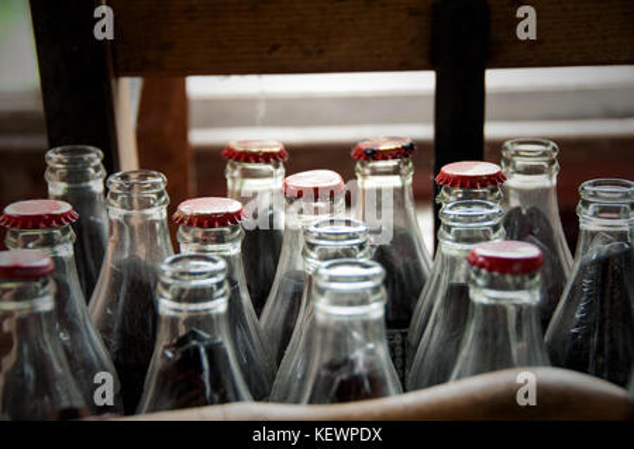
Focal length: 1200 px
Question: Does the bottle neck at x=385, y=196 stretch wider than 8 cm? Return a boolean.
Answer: false

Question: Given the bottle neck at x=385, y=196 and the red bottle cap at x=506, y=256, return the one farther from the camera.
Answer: bottle neck

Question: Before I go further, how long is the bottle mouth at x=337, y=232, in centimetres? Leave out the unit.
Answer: 2.7

